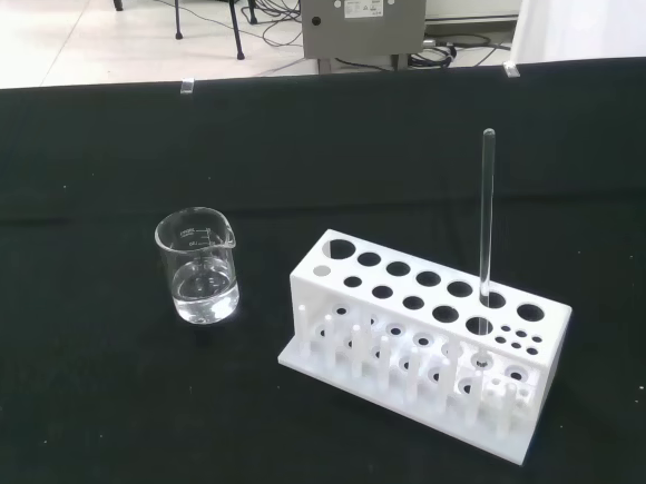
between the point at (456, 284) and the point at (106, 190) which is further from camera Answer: The point at (106, 190).
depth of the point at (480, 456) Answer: 551 millimeters.
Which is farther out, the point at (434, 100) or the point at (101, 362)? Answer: The point at (434, 100).
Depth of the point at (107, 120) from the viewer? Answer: 980 millimeters.
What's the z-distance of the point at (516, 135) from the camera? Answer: 912 millimeters.
